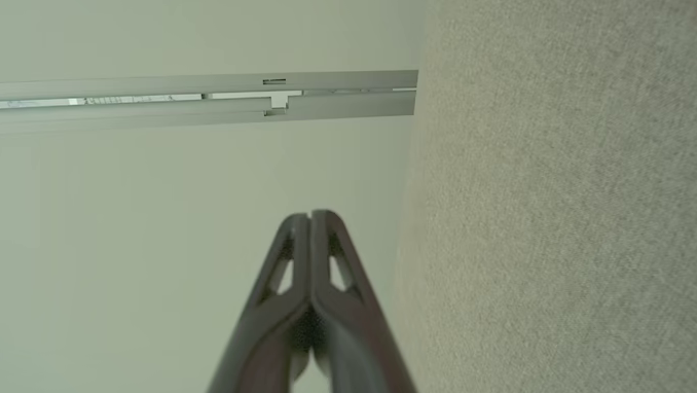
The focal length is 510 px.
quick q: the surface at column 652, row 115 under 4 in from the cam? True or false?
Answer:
false
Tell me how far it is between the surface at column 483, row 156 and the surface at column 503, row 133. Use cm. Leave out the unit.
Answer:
2.6
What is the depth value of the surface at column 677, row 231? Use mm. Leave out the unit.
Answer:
170
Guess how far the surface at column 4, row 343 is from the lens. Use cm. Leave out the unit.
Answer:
96.2
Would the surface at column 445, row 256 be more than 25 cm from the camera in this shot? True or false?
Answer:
true
